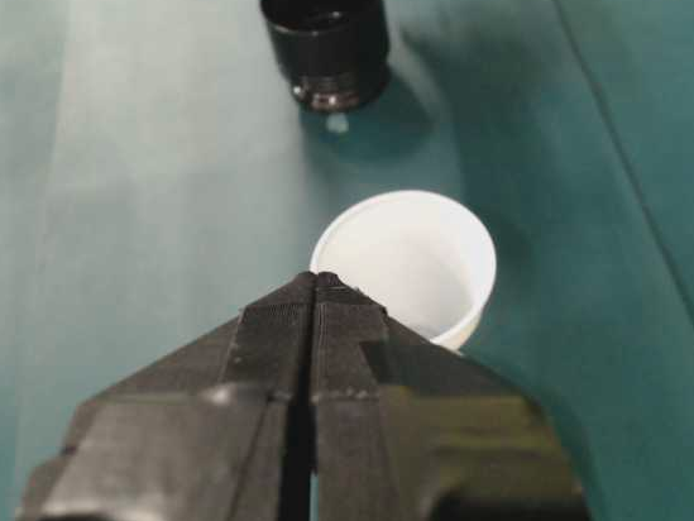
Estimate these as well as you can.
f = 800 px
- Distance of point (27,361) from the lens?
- Relative to the camera, point (27,361) sits at a depth of 42.4 centimeters.
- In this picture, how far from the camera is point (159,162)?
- The distance between the lens and point (159,162) is 49.8 centimeters.
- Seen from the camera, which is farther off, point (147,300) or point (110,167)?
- Comparing point (147,300) with point (110,167), the object at greater depth is point (110,167).
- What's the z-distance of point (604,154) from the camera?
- The camera sees point (604,154) at a depth of 44.2 centimeters.
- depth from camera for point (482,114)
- From the look of it, point (482,114) is 47.6 centimeters from the camera.
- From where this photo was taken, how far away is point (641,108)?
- From the viewpoint of this photo, point (641,108) is 45.8 centimeters away.
